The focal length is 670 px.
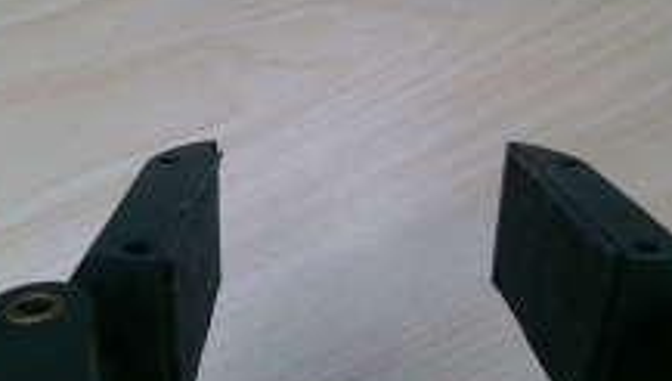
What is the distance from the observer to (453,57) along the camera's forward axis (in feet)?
0.609

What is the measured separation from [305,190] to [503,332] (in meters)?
0.056

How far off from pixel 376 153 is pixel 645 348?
0.097 metres

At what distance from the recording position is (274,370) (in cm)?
14.0

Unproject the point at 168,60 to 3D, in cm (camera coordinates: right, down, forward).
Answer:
(-4.6, -3.6, 18.5)

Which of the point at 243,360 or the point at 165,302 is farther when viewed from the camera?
the point at 243,360

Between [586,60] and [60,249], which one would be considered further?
[586,60]

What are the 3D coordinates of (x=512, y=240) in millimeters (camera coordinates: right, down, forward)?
(28, 8, 106)

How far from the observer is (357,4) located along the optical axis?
196 mm

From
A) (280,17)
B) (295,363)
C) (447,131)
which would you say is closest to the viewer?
(295,363)

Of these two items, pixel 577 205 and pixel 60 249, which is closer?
pixel 577 205

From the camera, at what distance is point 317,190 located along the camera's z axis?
16.3 cm

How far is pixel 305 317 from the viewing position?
0.146 metres

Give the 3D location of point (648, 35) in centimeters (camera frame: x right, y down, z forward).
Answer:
(8.7, -4.3, 19.0)

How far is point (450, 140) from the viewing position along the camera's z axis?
171mm

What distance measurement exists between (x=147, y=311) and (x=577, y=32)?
0.510ft

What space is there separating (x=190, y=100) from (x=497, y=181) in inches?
3.21

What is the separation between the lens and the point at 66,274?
15.1cm

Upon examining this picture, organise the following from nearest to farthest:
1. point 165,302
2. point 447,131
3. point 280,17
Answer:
point 165,302
point 447,131
point 280,17

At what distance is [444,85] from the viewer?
0.592 feet

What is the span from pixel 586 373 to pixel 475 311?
0.065 m

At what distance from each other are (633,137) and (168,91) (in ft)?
0.396

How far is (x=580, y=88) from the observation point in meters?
0.180
